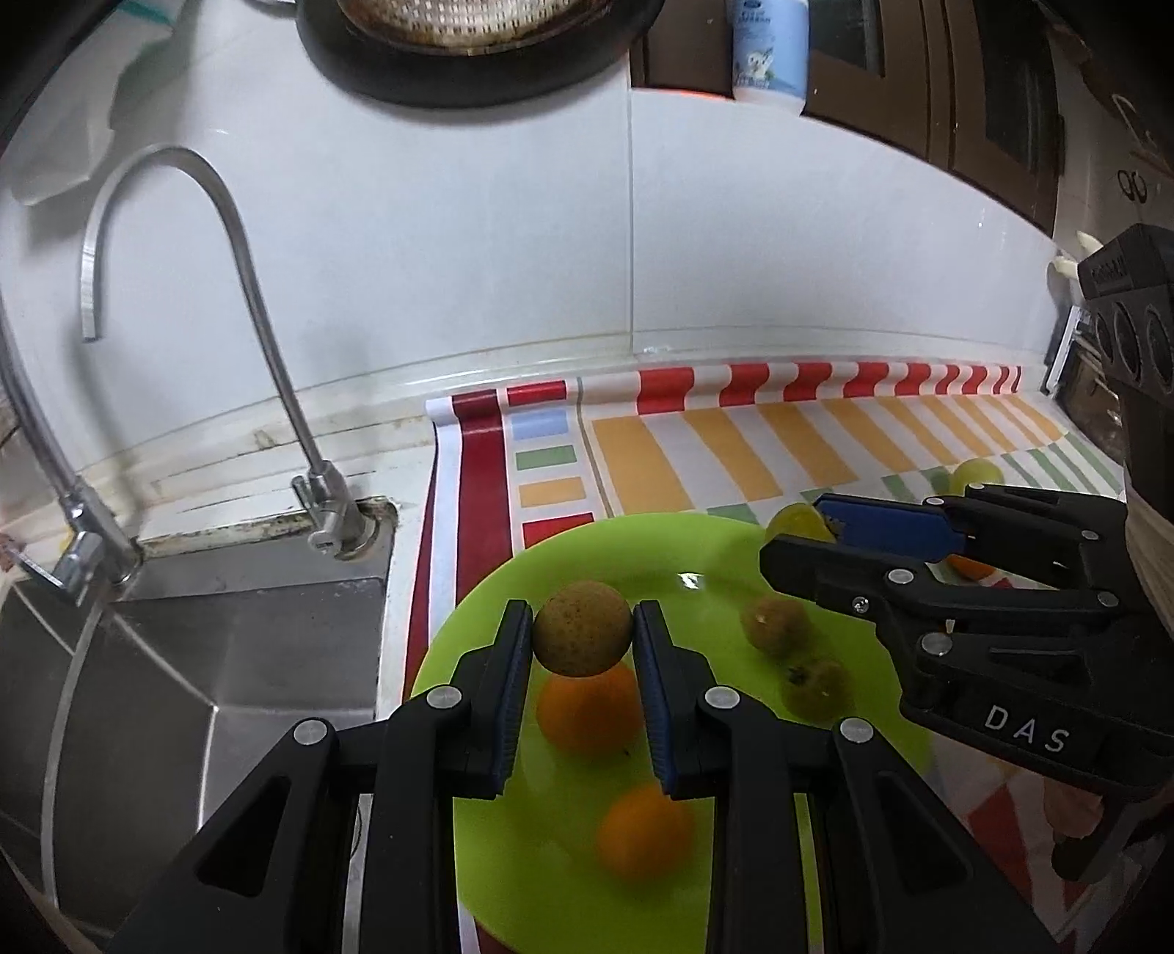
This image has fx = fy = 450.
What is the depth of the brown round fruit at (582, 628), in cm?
11.9
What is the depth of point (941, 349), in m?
0.365
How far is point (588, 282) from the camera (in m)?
0.291
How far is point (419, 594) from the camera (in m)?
0.230
